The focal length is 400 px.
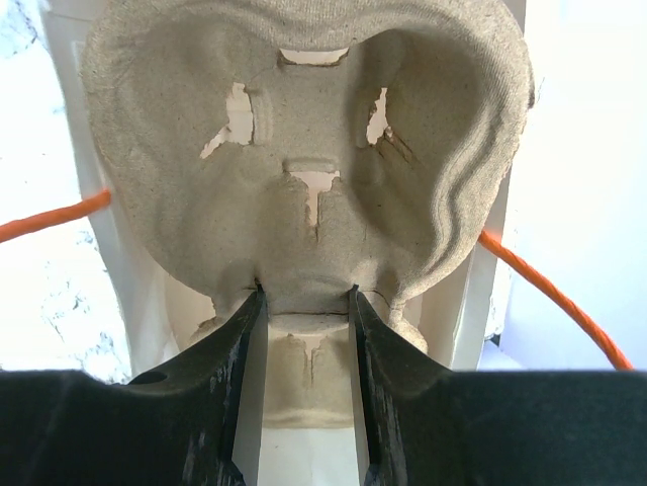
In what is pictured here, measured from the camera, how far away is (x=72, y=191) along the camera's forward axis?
12.44 inches

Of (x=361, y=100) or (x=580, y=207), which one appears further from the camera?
(x=580, y=207)

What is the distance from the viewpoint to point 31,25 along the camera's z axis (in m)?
0.267

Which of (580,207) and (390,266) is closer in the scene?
(390,266)

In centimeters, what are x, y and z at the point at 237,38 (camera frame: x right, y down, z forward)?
(-2.5, -5.8, 11.0)

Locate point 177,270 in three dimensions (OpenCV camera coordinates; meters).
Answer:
(-0.047, 0.008, 0.126)

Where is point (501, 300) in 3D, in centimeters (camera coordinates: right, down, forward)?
(29.9, 9.4, 67.3)

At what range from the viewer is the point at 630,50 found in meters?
0.435

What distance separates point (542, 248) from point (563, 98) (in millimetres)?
215

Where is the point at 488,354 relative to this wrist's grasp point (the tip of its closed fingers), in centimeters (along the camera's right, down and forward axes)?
(30.2, 18.0, 57.1)

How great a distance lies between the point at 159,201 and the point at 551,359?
700 millimetres

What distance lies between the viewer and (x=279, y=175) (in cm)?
14.5

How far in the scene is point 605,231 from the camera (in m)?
0.508

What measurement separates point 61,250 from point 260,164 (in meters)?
0.274

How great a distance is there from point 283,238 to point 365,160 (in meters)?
0.041

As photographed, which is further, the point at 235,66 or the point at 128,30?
the point at 235,66

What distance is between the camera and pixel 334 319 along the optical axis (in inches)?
5.74

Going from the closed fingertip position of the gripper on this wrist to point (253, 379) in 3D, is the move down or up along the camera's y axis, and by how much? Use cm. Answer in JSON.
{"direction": "down", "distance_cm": 1.7}

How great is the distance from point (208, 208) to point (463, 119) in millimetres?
81

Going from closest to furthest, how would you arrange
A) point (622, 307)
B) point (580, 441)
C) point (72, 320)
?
point (580, 441) → point (72, 320) → point (622, 307)

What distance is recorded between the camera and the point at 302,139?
0.462 ft

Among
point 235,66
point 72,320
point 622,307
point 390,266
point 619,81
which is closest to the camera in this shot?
point 235,66

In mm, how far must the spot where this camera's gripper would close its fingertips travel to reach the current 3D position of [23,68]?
279

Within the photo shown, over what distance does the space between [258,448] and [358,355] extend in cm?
4.1

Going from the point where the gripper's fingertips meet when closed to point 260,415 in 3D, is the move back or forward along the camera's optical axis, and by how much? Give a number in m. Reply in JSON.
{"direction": "back", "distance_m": 0.028}

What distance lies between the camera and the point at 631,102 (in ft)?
1.464

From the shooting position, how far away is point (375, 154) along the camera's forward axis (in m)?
0.141
